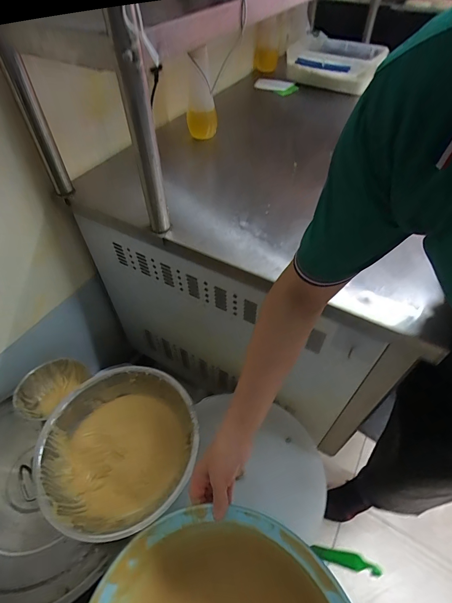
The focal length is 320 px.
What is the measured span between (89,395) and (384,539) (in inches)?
39.41

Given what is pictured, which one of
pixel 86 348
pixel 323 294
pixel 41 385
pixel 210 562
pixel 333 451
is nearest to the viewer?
pixel 323 294

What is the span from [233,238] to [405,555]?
3.652ft

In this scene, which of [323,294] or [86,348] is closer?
[323,294]

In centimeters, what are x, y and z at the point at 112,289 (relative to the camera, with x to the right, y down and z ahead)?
(-35.8, -3.9, 101.7)

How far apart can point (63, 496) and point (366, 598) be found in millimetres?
901

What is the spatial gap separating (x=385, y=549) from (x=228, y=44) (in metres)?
1.416

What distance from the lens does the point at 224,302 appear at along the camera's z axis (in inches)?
27.07

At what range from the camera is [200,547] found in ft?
1.737

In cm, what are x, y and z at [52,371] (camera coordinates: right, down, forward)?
(-44.9, 18.1, 83.6)

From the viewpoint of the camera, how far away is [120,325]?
113.3 cm

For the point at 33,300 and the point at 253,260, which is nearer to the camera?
the point at 253,260

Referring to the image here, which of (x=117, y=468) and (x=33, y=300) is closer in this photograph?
(x=117, y=468)

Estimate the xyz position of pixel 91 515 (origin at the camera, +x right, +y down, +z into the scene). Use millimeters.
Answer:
(-263, 417, 628)

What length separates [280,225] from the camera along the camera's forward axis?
61.8cm

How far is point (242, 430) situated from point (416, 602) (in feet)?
3.232

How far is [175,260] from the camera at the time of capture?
2.185ft

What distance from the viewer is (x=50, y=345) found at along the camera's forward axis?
3.167ft

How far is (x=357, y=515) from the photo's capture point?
3.388 feet

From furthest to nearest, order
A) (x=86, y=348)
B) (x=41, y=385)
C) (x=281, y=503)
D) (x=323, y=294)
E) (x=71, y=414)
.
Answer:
(x=86, y=348)
(x=41, y=385)
(x=71, y=414)
(x=281, y=503)
(x=323, y=294)

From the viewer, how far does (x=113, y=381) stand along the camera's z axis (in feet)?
2.517

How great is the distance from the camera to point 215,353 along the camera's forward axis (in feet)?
2.872

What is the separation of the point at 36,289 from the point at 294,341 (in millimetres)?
781
